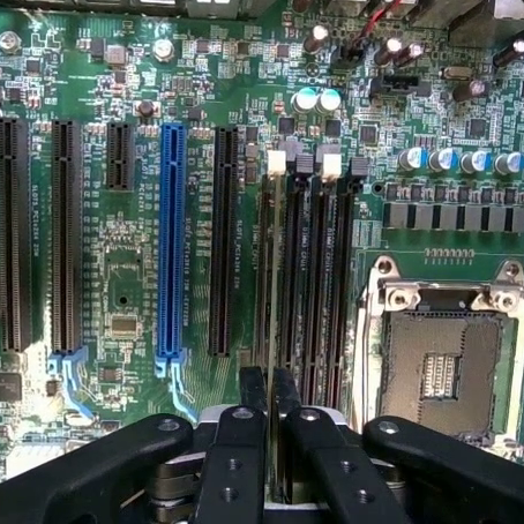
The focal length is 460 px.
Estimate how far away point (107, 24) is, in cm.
17.1
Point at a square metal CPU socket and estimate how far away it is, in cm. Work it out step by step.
Position in the image: (443, 362)
Endpoints: (362, 340), (523, 352)
Apparent size = sqrt((523 - 362)^2 + (352 - 340)^2) = 161 px
Physical size ≈ 7.2 cm
Depth = focal length * physical size / apparent size = 460 * 7.2 / 161 = 20.6 cm
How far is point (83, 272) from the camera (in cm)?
18.1
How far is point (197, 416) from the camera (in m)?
0.177
